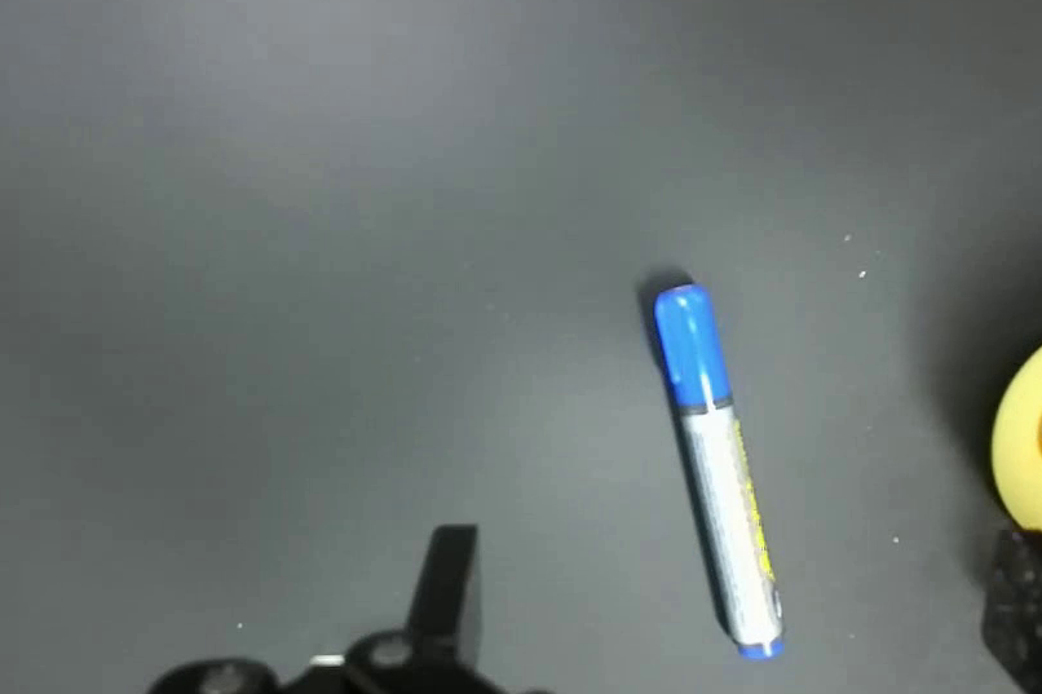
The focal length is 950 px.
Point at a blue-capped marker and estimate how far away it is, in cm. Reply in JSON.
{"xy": [697, 378], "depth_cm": 30.3}
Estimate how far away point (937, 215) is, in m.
0.32
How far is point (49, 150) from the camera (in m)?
0.28
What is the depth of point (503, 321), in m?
0.31
